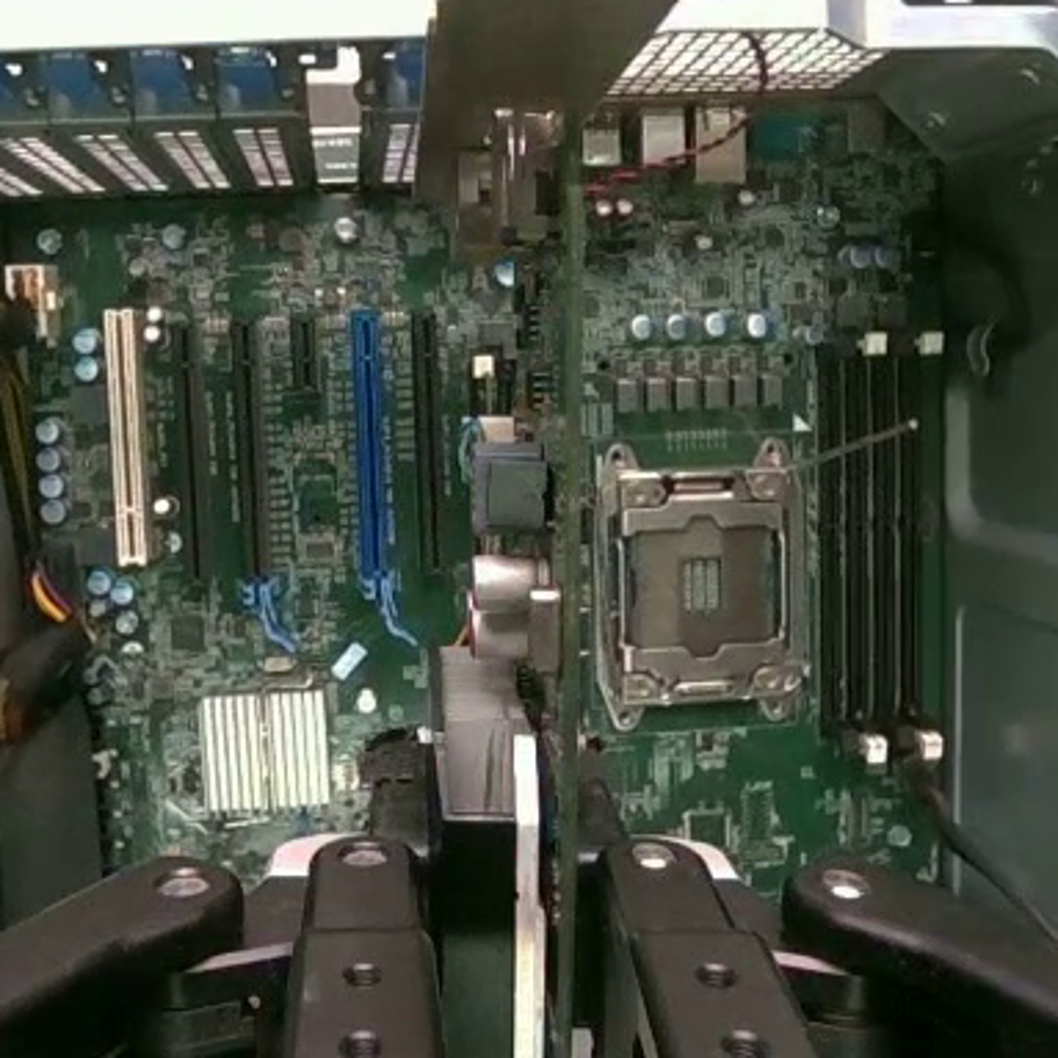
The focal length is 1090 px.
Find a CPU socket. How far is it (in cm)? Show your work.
Pixel: (697, 542)
Opposite edges: (697, 472), (701, 704)
Apparent size = sqrt((701 - 697)**2 + (704 - 472)**2) = 232 px
Physical size ~ 8.3 cm
Depth = focal length * physical size / apparent size = 1090 * 8.3 / 232 = 39.0 cm
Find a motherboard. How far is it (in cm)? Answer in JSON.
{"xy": [274, 377], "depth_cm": 37.6}
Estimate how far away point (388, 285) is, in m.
0.38
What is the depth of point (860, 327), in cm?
38.5
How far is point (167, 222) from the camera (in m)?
0.37
